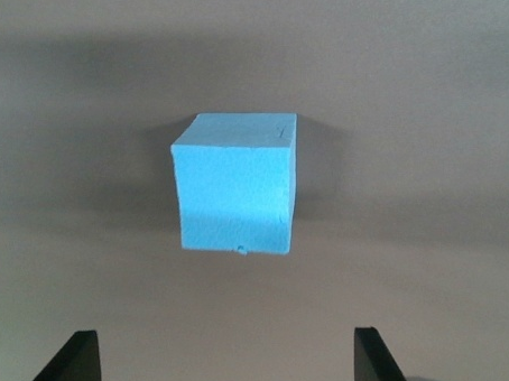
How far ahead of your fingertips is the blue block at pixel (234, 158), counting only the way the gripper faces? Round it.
The approach-axis offset between the TCP and the blue block at pixel (234, 158) is 0.06 meters.
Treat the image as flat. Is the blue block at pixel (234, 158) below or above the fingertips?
The blue block at pixel (234, 158) appears above the fingertips in the image.
